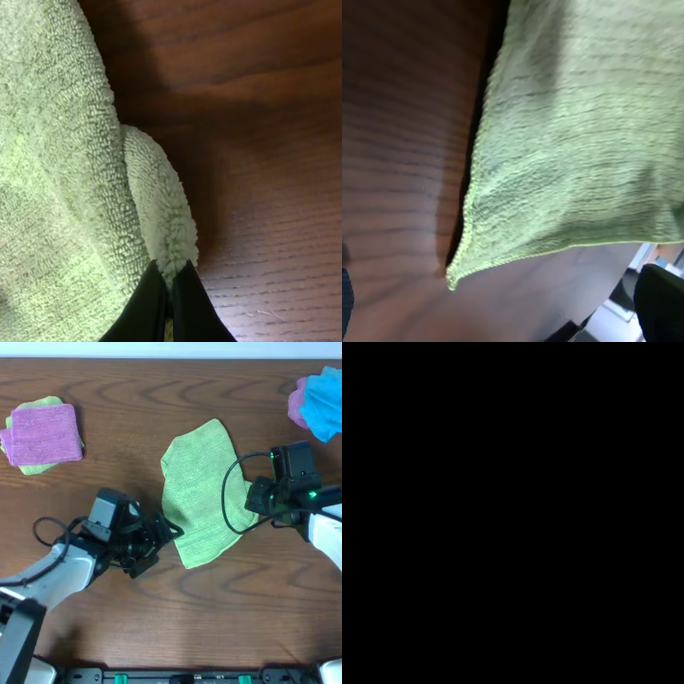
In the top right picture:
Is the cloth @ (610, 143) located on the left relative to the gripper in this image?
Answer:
No
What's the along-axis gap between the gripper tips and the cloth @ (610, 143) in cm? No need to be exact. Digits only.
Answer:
11
